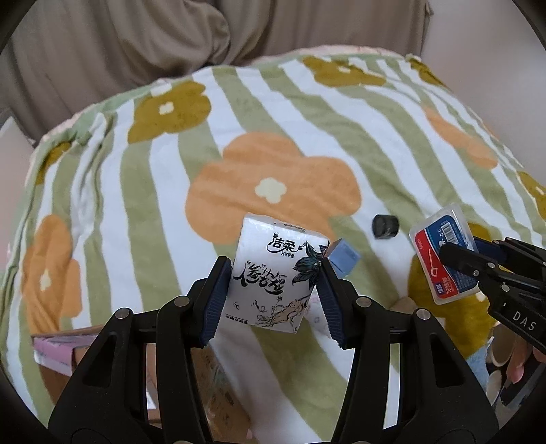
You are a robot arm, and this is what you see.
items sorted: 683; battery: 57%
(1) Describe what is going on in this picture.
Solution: A black gripper is in the foreground over a bed-like surface covered in striped, flower-patterned fabric, with a white crinkled packet between its jaws. Another black gripper on the right is at a box with red and blue on it. An open cardboard box sits at the lower left, and a few small items lie on the fabric.
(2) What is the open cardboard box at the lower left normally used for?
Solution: Holding or carrying things
(3) Please tell me the depth of the object near (x=273, y=277) as seen from the camera. [inches] Reply in plain English.
Solution: It's roughly 4.1 in from the lens.
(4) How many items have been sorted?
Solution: 683 items
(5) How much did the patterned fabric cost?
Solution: The photo can't tell us its price.
